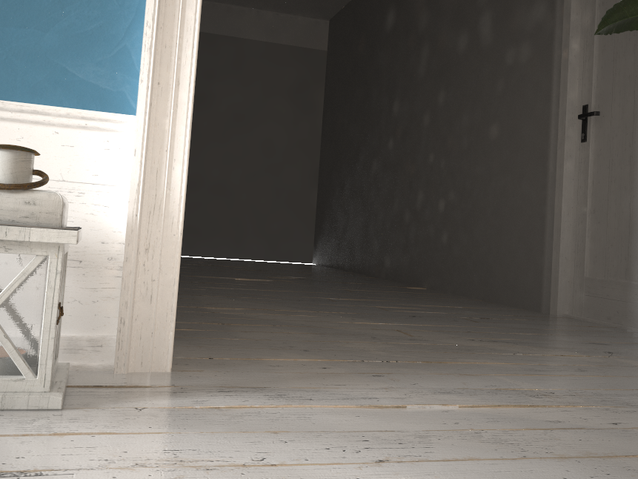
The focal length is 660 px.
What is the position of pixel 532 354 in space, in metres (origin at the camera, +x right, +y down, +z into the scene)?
(0.71, 0.38, 2.25)

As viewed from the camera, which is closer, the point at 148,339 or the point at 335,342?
the point at 148,339

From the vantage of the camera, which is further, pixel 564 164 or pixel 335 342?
pixel 564 164

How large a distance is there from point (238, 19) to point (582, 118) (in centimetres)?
507

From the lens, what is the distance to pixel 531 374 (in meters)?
1.89

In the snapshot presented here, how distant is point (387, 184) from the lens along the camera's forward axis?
592cm

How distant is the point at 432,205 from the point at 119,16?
3.81m

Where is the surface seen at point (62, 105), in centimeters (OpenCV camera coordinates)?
(-60, -31, 149)

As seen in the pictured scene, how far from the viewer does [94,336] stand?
4.98 feet

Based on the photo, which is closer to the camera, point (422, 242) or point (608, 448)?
point (608, 448)

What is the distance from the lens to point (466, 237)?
15.0 ft

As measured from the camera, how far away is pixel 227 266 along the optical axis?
606 cm

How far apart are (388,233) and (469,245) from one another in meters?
1.37

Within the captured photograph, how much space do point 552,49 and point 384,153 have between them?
2396 mm

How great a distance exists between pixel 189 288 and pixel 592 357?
6.95 feet

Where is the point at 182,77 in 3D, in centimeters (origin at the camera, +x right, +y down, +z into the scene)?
(-33, -39, 154)

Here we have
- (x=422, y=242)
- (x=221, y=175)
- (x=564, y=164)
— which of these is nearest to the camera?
(x=564, y=164)

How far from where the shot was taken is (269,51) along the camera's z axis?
305 inches

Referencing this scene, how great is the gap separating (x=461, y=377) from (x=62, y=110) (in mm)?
1201

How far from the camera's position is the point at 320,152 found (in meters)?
7.93

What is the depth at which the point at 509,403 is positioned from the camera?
1.50 meters

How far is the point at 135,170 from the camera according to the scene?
149 cm

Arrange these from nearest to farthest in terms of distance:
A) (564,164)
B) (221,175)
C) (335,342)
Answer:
(335,342)
(564,164)
(221,175)
